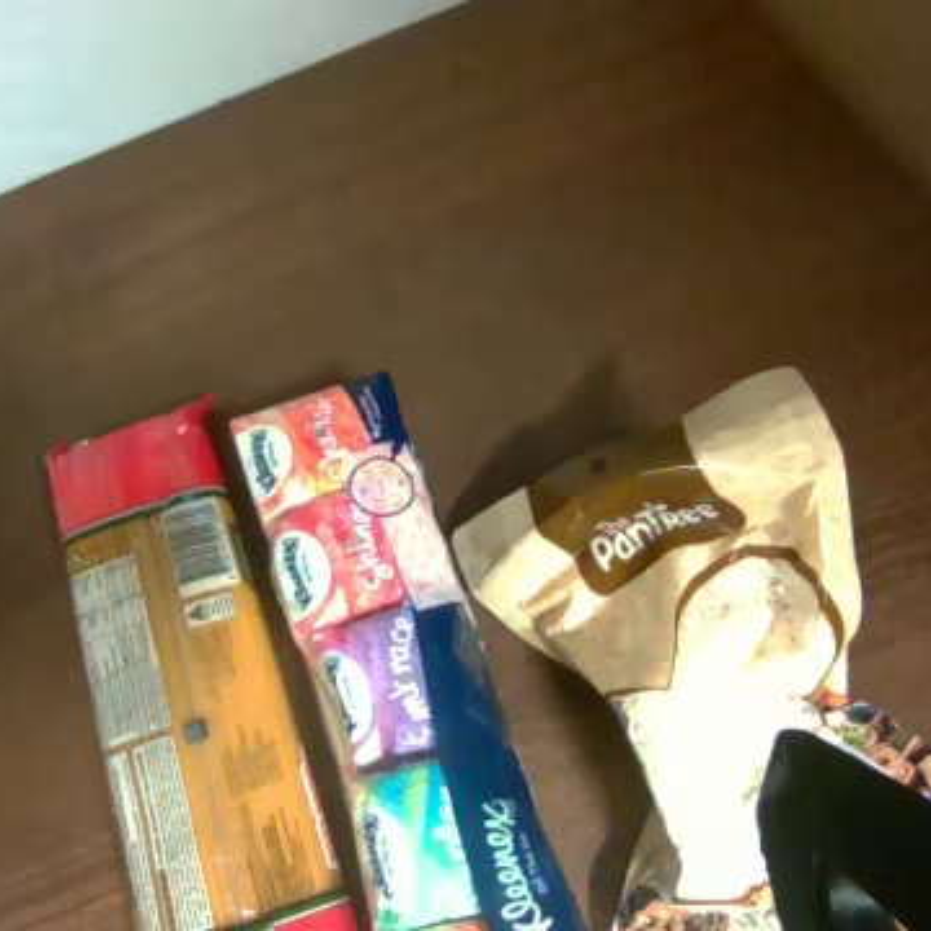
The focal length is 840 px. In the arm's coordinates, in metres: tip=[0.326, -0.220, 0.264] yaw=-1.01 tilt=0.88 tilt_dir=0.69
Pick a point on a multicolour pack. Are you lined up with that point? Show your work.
Multicolour pack: at (451, 839)
Spot straight below the gripper: (444, 827)
Gap right in the image ≈ 0.001 m
Gap up in the image ≈ -0.003 m
Image right, in the arm's axes = (cos(yaw), sin(yaw)) = (cos(-1.01), sin(-1.01)) = (0.532, -0.847)
Image up, in the arm's axes = (-sin(yaw), cos(yaw)) = (0.847, 0.532)
Move = gap right × image right + gap up × image up = 0.001 × (0.532, -0.847) + (-0.003) × (0.847, 0.532) = (-0.002, -0.002) m
New position = tip + move = (0.326, -0.220) + (-0.002, -0.002) = (0.324, -0.222) m
Length of the move = √((-0.002)² + (-0.002)²) = 0.003 m
Lined up (within 0.02 m)? 0.003 < 0.02, so yes
